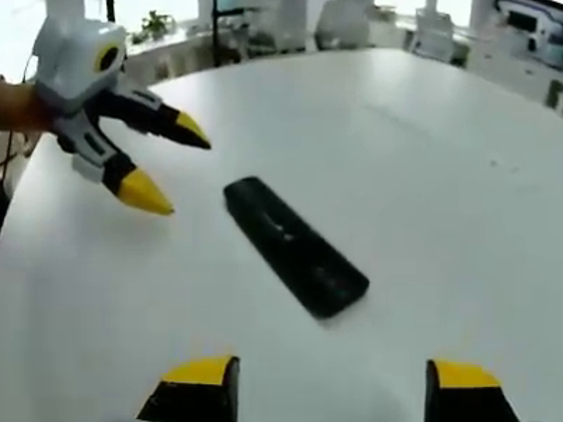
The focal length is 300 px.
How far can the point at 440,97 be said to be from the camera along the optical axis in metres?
0.477

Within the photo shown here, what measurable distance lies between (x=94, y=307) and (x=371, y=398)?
195mm

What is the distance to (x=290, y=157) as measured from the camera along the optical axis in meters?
0.312

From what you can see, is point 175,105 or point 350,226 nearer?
point 350,226

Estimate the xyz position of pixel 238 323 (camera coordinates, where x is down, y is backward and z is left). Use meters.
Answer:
(0.067, -0.170, 0.027)

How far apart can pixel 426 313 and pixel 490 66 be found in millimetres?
2602

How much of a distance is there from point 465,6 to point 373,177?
14.625 feet

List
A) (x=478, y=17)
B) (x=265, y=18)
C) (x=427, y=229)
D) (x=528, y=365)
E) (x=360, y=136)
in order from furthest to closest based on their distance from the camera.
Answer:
(x=478, y=17) > (x=265, y=18) > (x=360, y=136) > (x=427, y=229) > (x=528, y=365)

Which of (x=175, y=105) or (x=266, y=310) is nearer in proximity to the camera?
(x=266, y=310)

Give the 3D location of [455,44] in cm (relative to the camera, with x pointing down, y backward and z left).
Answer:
(-154.2, -202.4, -150.5)

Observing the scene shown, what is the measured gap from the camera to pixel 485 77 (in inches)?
72.22

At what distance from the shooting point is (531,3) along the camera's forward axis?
2096 mm

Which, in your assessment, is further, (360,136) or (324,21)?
(324,21)

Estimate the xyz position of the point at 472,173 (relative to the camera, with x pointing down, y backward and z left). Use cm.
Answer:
(-4.3, -27.7, -20.9)

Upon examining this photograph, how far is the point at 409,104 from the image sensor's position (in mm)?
440

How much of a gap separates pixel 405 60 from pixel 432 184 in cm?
68.2

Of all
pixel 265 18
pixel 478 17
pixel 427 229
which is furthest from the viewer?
pixel 478 17

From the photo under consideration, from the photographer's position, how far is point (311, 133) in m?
0.355

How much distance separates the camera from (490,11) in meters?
2.617

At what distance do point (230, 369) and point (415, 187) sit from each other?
0.235 metres

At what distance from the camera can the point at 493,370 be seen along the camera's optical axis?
122 millimetres

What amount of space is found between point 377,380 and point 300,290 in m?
0.071

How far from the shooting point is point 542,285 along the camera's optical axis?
0.517ft
